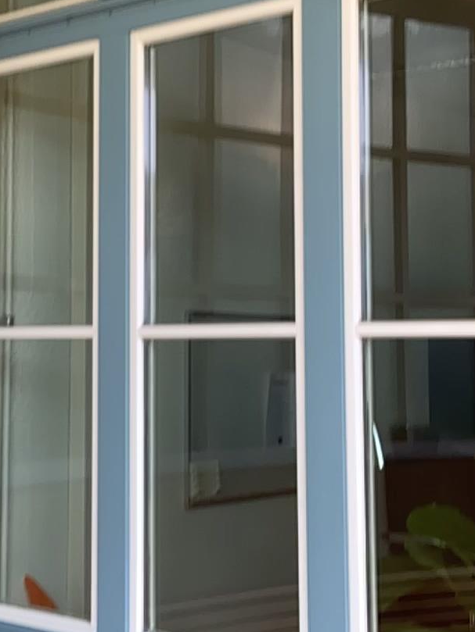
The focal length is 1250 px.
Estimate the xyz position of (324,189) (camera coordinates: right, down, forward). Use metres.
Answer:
(0.19, -0.27, 2.70)

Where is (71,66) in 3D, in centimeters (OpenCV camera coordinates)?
(-50, -75, 370)

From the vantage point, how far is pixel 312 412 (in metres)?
2.73

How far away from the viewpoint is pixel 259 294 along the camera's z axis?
4921 millimetres

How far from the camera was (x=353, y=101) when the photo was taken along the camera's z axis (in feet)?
8.93

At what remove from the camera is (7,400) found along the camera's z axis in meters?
3.72

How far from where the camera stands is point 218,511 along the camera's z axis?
184 inches

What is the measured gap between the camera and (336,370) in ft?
8.80

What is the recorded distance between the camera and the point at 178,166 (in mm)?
4523

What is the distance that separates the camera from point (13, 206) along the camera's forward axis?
3.77 metres

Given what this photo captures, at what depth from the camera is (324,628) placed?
109 inches
